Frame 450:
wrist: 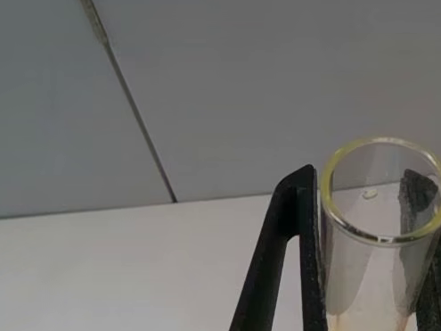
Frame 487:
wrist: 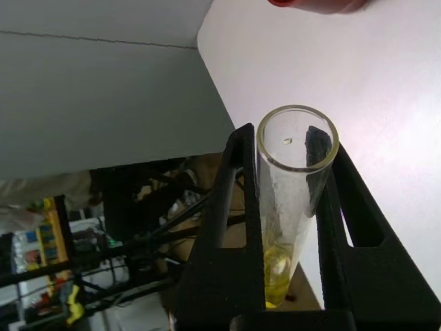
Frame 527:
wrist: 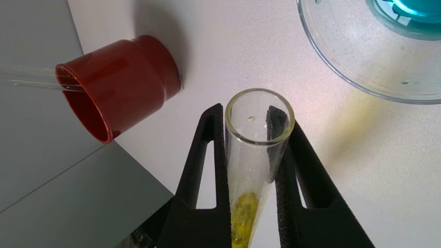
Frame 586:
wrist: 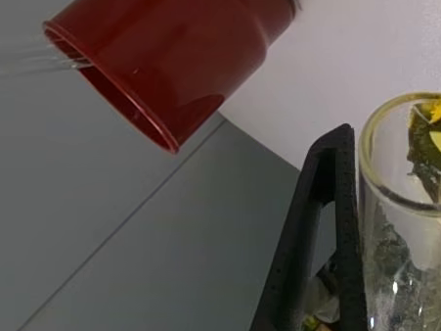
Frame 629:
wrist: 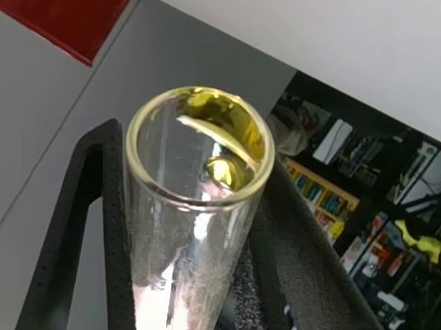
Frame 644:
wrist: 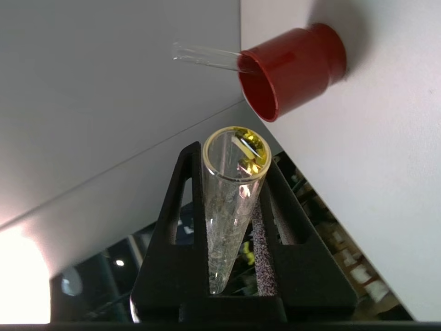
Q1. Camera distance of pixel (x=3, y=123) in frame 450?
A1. 36.5 centimetres

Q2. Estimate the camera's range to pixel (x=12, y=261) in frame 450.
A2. 42.8 centimetres

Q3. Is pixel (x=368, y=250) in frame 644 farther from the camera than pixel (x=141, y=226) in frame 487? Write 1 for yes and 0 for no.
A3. 0

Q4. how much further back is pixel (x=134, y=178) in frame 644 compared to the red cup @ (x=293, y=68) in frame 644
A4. 41.1 centimetres

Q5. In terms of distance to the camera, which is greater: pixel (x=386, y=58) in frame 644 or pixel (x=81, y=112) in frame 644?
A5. Pixel (x=81, y=112) in frame 644

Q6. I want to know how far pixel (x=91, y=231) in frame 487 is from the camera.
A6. 300.0 centimetres

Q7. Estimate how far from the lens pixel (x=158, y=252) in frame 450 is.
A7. 41.1 centimetres

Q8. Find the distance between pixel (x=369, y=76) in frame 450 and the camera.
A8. 32.5 centimetres

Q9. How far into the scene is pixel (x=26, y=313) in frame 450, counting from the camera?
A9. 40.1 centimetres

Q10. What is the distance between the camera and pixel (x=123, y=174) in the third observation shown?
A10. 71.8 centimetres

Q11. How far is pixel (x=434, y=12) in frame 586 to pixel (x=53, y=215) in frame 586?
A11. 43.1 centimetres

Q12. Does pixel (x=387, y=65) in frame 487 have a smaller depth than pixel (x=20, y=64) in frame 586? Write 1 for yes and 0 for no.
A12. 1

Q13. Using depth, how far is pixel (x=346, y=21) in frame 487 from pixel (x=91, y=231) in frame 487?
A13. 296.0 centimetres

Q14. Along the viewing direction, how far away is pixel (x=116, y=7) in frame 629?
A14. 30.8 centimetres

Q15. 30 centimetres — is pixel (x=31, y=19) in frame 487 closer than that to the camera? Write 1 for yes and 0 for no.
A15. 0

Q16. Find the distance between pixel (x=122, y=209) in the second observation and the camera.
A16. 189.9 centimetres

